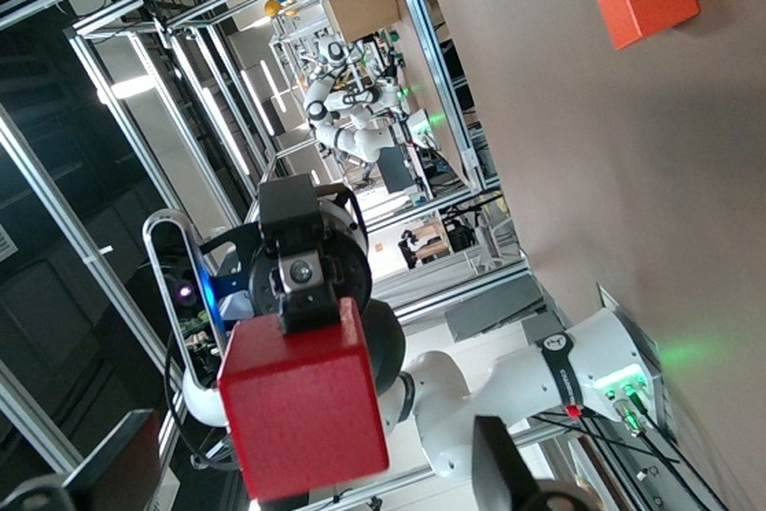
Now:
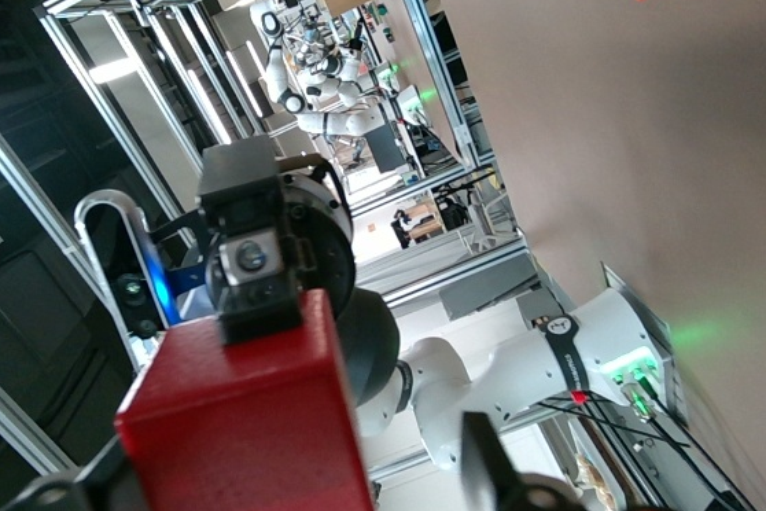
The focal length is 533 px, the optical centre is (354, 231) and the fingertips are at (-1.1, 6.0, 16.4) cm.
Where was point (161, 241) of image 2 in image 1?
[208, 252]
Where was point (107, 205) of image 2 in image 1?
[169, 222]
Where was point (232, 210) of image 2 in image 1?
[285, 236]
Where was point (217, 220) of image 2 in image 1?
[274, 243]
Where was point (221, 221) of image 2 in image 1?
[277, 244]
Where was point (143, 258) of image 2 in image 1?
[196, 267]
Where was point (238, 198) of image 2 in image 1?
[290, 227]
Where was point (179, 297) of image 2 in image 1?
[220, 300]
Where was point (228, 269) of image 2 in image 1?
[284, 280]
